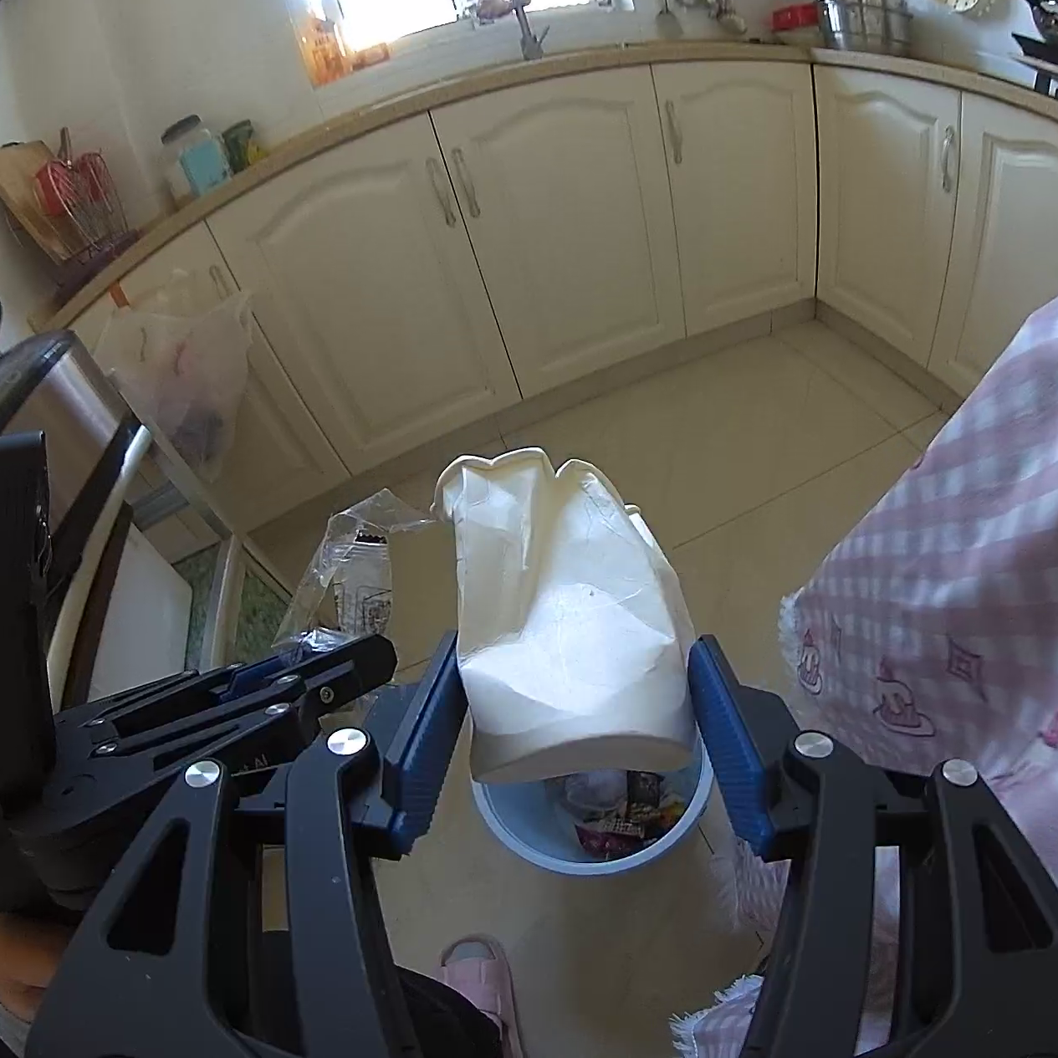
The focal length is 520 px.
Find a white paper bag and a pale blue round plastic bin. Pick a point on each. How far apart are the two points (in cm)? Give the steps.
White paper bag: at (576, 633), depth ≈ 11.3 cm
Pale blue round plastic bin: at (520, 814), depth ≈ 51.0 cm
Gap in the image plane ≈ 31.7 cm
Depth gap = 51.0 - 11.3 = 39.7 cm
Straight-line distance = √(gap in the image plane² + depth gap²) = √(31.7² + 39.7²) = 50.8 cm
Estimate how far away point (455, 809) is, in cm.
68.5
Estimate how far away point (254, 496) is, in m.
1.024
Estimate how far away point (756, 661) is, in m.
0.751
